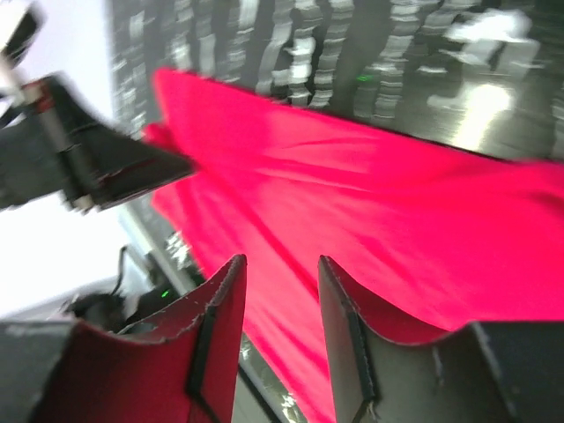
the camera and the point at (278, 193) less than 400 mm apart? Return a boolean.
true
Please compute the straight-line distance between the point at (512, 318) and the point at (253, 75). Measure in mm.
242
Give the depth of the point at (512, 318) relative to the camera. Measure in mm.
166
Please identify which of the point at (356, 131) and the point at (253, 75) is nearest the camera.
point at (356, 131)
Which is the closer of the two, the point at (406, 213) or the point at (470, 148)?
point at (470, 148)
For this image, determine the depth of the point at (160, 289). Measure in mm.
552
How far is the point at (356, 131) located from the point at (160, 289)? Measure in mm.
452
How far do you reckon the point at (470, 148) is from the point at (278, 193)? Measure in mm.
159
